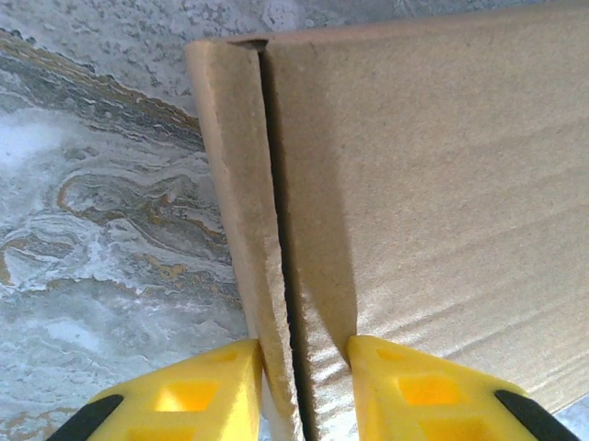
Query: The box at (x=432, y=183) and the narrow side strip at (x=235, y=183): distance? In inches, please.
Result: 2.1 inches.
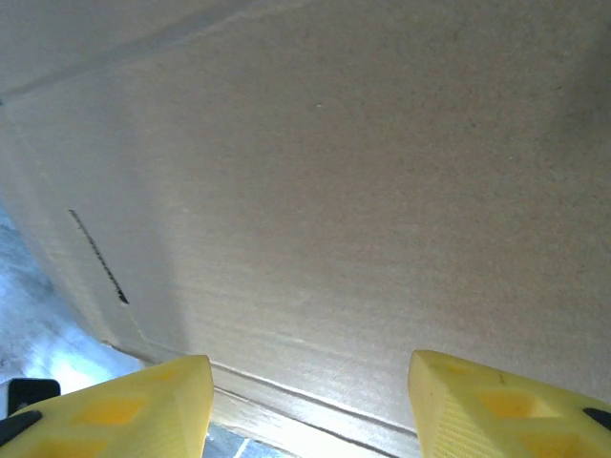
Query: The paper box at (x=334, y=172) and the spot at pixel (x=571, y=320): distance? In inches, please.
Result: 2.6 inches.
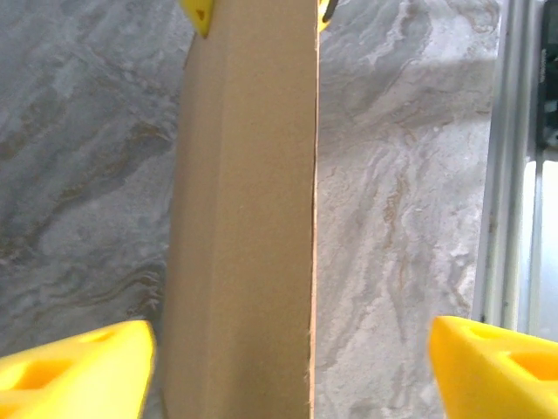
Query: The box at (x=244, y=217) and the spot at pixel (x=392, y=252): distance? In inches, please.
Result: 8.6 inches.
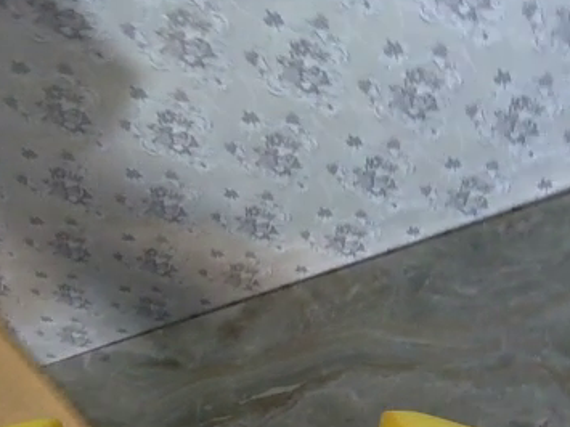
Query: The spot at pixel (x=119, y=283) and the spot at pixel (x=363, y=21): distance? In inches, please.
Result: 14.6 inches.
